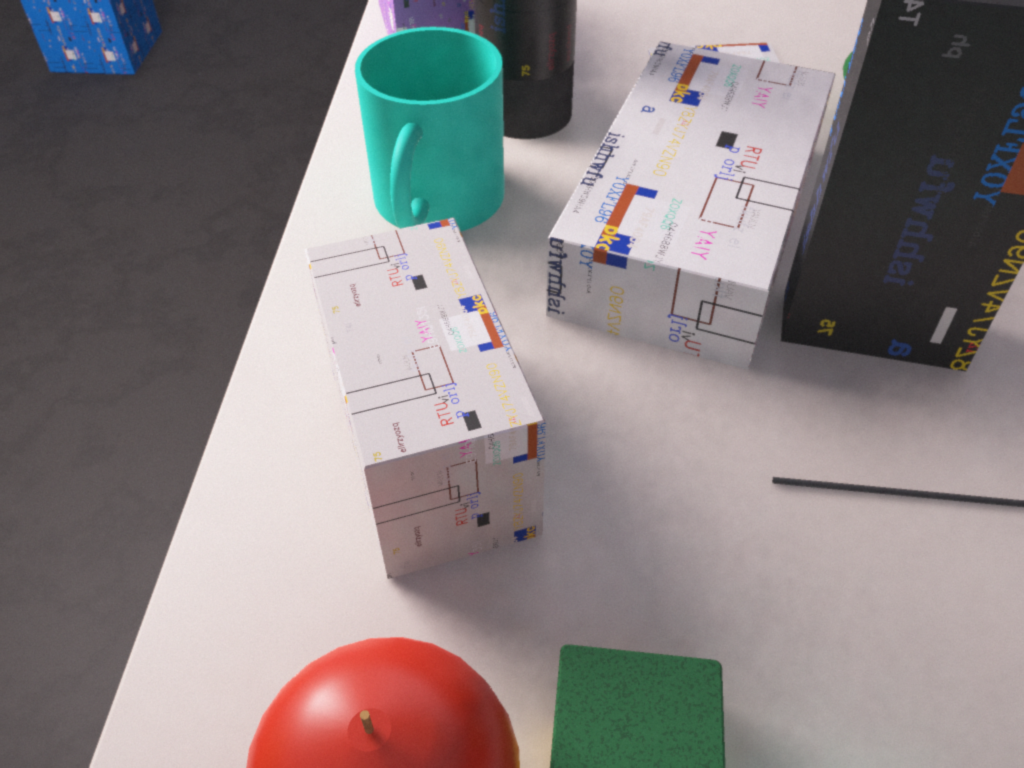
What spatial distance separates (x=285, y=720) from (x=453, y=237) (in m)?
0.211

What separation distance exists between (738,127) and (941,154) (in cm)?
14.2

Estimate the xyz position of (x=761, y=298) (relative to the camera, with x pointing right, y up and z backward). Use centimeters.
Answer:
(11.1, 3.8, -41.5)

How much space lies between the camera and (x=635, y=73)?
629 millimetres

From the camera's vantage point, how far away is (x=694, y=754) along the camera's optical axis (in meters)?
0.300

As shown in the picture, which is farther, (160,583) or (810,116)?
(810,116)

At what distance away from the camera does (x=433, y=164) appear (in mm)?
484

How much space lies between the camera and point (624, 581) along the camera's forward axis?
0.374 meters

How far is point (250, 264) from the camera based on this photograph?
1506 mm

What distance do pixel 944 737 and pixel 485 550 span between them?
0.182 m

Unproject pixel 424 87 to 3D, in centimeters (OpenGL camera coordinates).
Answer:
(-5.0, 16.9, -53.1)

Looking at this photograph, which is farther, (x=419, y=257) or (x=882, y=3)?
(x=419, y=257)

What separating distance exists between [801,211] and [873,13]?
19.2cm

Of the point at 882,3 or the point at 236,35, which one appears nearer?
the point at 882,3

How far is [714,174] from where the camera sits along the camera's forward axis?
46.7 cm

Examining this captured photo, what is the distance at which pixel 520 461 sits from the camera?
345 mm

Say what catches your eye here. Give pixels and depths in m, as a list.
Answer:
- box (689,203): 0.451 m

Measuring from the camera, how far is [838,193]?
1.287 feet
